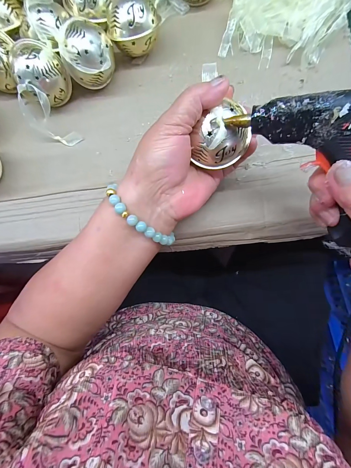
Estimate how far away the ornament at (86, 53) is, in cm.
25.6
